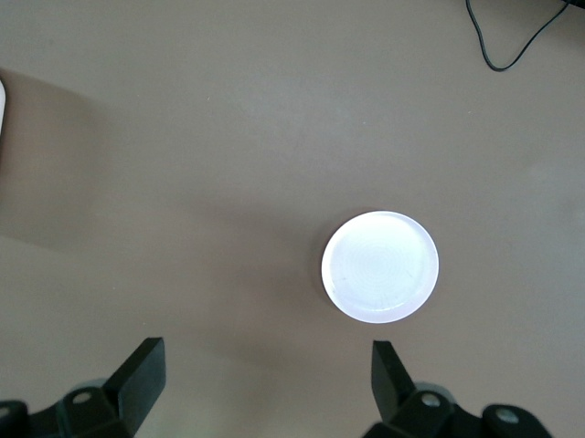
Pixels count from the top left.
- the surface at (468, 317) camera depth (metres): 0.589
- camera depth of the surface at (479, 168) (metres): 0.548
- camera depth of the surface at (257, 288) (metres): 0.588
